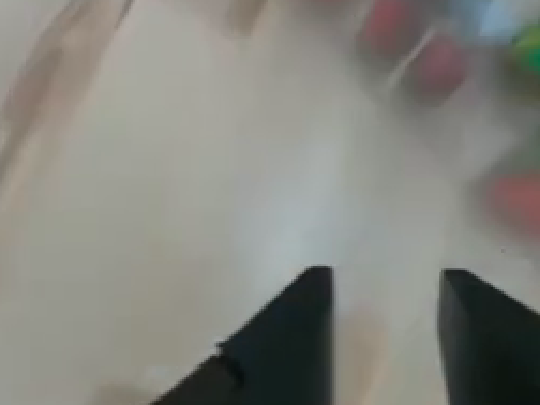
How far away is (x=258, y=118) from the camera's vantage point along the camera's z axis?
10.03 inches

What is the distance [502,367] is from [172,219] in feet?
0.596

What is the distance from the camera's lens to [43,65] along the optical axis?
0.817ft

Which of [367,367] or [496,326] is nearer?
[496,326]

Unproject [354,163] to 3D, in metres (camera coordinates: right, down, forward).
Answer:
(0.032, -0.014, 0.256)

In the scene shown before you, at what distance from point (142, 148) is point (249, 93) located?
0.043 metres

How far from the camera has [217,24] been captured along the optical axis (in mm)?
257

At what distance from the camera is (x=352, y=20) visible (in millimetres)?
263

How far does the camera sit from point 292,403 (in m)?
0.065

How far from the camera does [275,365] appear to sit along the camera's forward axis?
73mm

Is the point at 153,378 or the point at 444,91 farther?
the point at 444,91

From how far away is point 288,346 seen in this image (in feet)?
0.253

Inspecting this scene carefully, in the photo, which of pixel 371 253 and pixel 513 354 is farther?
pixel 371 253

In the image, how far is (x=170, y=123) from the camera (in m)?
0.251

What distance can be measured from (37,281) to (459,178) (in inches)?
6.10

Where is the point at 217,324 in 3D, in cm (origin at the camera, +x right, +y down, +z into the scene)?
(-1.8, 4.2, 24.4)

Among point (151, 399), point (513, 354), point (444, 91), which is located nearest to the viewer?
point (513, 354)

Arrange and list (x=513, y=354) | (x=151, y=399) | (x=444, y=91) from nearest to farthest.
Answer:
(x=513, y=354), (x=151, y=399), (x=444, y=91)

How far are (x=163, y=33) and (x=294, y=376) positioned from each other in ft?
0.673

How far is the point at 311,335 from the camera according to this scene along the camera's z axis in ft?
0.265

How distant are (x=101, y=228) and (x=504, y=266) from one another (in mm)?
148

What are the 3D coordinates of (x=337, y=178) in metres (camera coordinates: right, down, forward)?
(0.025, -0.009, 0.255)

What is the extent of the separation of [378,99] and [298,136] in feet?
0.111
